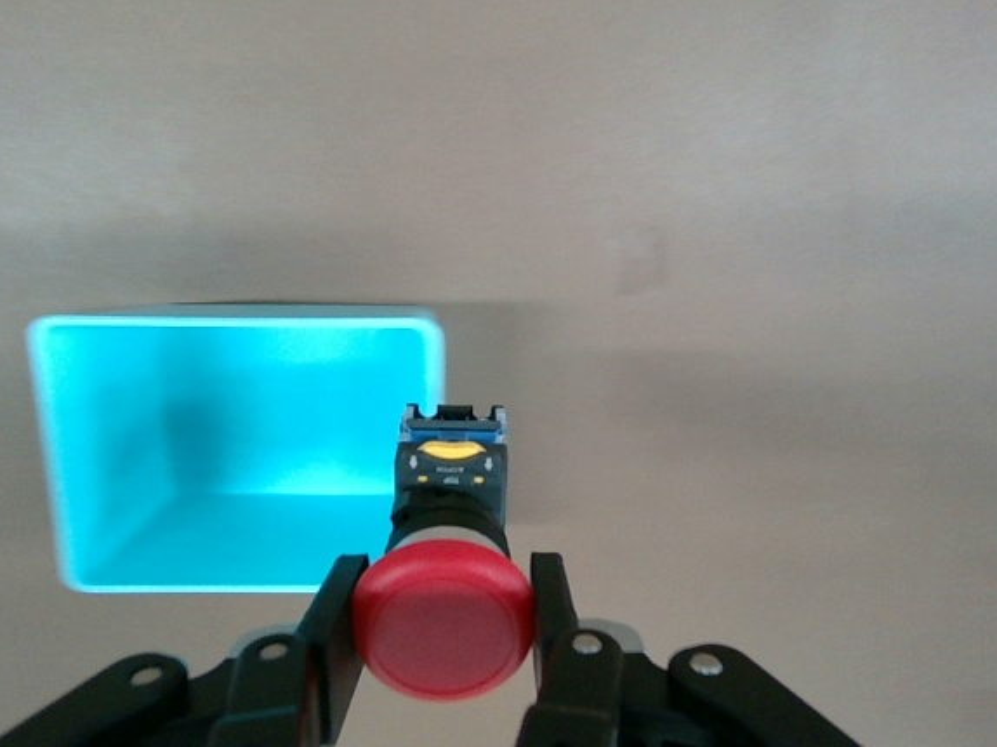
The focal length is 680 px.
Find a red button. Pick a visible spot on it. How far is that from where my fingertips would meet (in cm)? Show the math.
Where the fingertips would meet: at (449, 592), depth ≈ 16.4 cm
Red button: at (442, 608), depth ≈ 12.9 cm
Forward = object depth - fingertip depth = 12.9 - 16.4 = -3.5 cm
Right of the fingertips ≈ 0.1 cm
Down from the fingertips ≈ -1.0 cm
Distance = sqrt(forward^2 + right^2 + down^2) = sqrt((-3.5)^2 + 0.1^2 + (-1.0)^2) = 3.6 cm
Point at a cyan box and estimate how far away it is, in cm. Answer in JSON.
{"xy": [221, 435], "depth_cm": 31.6}
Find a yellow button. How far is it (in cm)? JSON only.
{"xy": [445, 450], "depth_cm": 16.4}
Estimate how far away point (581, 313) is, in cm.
30.8
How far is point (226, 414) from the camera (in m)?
0.314
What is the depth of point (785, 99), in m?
0.289
